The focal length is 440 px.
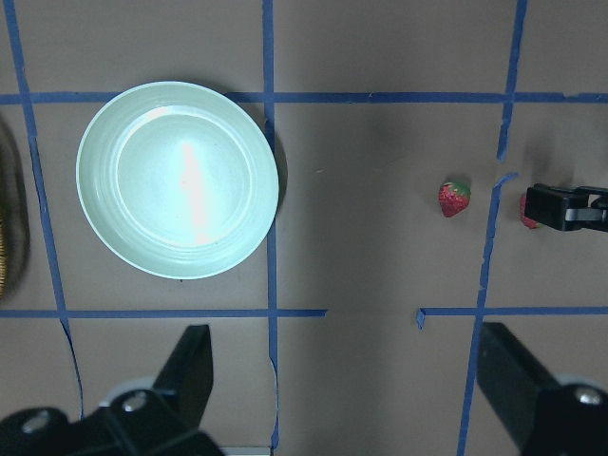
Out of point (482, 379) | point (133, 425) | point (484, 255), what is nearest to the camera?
point (133, 425)

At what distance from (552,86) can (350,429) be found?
0.455 meters

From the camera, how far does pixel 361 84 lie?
17.15 inches

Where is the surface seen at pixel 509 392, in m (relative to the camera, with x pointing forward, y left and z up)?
(0.122, -0.054, -0.046)

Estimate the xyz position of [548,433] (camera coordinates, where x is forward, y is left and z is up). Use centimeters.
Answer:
(8.2, -4.4, -3.9)

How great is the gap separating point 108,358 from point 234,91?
342 millimetres

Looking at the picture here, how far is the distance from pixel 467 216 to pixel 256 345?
0.920 feet

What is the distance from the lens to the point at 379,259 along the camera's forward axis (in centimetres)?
49.1

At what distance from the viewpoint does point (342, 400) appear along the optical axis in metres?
0.546

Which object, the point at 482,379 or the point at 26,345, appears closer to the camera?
the point at 482,379

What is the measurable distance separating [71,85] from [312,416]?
45.8 cm

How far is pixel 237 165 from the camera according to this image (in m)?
0.451

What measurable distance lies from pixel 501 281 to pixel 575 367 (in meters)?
0.157

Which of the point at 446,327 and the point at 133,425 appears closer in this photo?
the point at 133,425

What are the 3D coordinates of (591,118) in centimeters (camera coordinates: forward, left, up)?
(45.0, -28.4, 11.0)

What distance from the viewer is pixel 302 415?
0.551 metres

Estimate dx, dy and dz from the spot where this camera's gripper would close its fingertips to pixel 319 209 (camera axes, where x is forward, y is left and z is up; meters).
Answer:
(0.313, 0.003, 0.057)

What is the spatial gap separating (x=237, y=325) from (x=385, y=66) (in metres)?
0.321

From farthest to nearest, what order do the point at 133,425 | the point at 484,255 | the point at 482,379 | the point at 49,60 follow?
1. the point at 484,255
2. the point at 49,60
3. the point at 482,379
4. the point at 133,425

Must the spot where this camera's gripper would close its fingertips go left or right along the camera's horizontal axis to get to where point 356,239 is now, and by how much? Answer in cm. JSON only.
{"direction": "right", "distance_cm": 3.7}

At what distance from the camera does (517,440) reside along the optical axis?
0.115 metres

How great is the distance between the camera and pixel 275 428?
55.7cm

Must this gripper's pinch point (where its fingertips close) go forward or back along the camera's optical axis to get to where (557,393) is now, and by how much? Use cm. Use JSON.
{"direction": "back", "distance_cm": 5.3}

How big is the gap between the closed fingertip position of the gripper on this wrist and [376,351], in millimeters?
387

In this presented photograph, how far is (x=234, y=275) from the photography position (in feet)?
1.618

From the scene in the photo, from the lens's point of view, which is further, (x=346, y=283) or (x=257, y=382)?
(x=257, y=382)

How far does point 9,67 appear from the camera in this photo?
0.425 m
